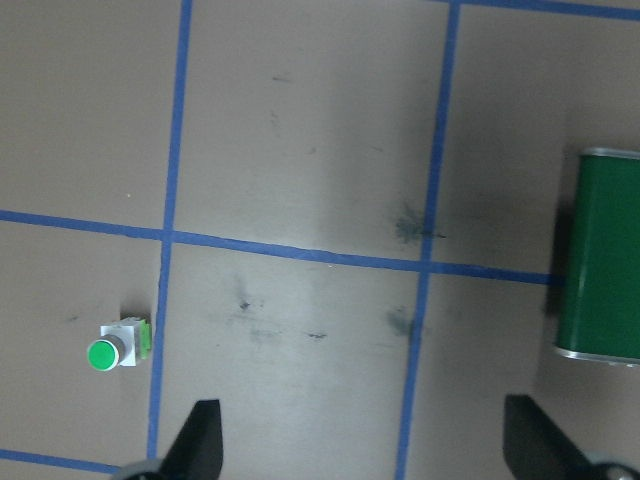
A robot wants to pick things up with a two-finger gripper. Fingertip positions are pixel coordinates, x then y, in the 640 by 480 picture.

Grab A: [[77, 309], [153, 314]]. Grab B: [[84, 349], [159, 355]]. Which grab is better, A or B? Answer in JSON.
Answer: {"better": "B", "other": "slips"}

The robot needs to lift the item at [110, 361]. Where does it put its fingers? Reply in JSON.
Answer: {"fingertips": [[82, 343], [158, 346]]}

